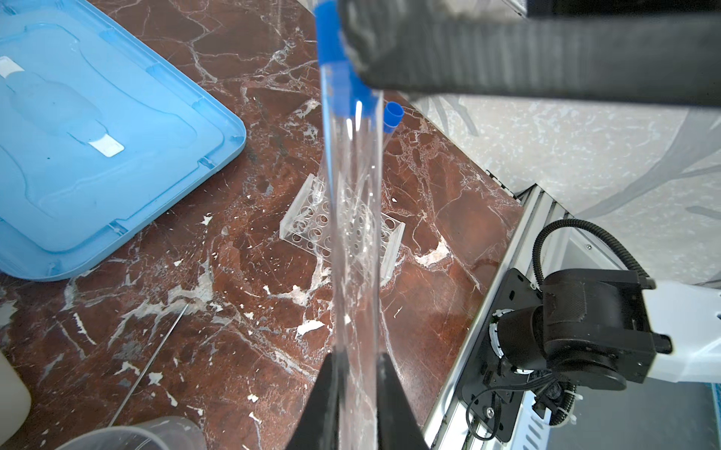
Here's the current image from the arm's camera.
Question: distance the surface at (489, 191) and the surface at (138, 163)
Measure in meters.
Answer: It's about 0.508 meters.

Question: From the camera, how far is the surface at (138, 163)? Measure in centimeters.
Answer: The depth is 27.7 centimeters.

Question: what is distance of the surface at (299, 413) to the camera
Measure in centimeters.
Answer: Around 23.3 centimeters.

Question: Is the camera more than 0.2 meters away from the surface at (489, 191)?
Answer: yes

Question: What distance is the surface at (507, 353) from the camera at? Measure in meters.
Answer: About 0.300 meters.

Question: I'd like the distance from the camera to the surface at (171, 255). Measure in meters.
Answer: Roughly 0.255 meters from the viewpoint.

